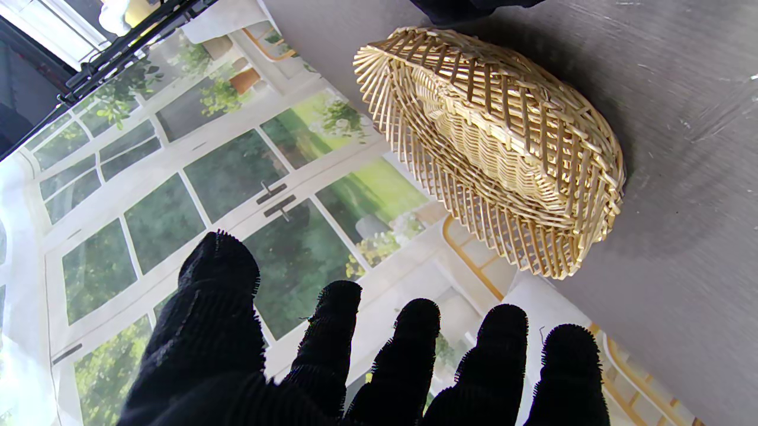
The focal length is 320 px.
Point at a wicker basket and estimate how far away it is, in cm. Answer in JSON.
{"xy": [559, 161], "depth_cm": 20.0}
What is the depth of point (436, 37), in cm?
25.9
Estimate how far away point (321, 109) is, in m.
0.797
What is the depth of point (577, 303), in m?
0.437
